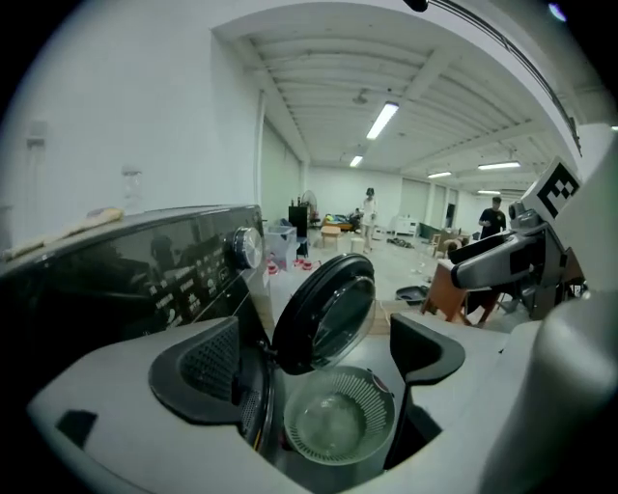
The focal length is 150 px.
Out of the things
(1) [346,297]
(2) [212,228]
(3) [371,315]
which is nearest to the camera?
(2) [212,228]

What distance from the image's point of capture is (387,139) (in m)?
2.965

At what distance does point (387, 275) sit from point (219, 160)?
2.877 metres

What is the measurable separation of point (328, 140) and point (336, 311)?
4.513m

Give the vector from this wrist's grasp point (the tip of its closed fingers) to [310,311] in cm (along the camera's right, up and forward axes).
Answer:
(-1.3, -10.0, 21.8)

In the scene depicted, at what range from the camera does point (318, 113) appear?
2.289 m

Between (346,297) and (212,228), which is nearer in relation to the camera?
(212,228)

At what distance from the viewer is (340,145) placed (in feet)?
12.483

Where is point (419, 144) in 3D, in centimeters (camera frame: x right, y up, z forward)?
(270.2, 259.2, 275.3)

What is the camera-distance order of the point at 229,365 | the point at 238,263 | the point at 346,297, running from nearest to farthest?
the point at 229,365 → the point at 238,263 → the point at 346,297

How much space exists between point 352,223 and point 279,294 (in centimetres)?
536.2

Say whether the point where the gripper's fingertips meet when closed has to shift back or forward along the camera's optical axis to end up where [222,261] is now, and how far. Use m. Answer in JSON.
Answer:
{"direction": "forward", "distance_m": 0.045}

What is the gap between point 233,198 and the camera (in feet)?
4.429

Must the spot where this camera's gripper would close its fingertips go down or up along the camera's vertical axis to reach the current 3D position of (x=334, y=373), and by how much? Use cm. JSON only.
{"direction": "down", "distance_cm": 44.7}

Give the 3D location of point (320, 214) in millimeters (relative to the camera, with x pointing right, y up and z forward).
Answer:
(314, 1346, 6095)

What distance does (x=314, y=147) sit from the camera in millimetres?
4152

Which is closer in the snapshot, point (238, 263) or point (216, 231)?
point (216, 231)

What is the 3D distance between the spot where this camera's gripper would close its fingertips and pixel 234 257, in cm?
13.8

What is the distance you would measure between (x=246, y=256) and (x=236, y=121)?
5.716 ft

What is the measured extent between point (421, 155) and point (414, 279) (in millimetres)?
3821

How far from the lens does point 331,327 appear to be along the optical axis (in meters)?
0.388

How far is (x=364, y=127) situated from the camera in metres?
2.643

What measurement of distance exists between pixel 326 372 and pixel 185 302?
58.3cm

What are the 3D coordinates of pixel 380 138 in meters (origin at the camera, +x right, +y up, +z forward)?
(1.712, 2.718, 2.982)

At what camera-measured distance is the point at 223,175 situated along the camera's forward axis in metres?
1.143

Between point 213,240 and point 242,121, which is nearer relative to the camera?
point 213,240

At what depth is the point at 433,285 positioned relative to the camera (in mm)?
1133
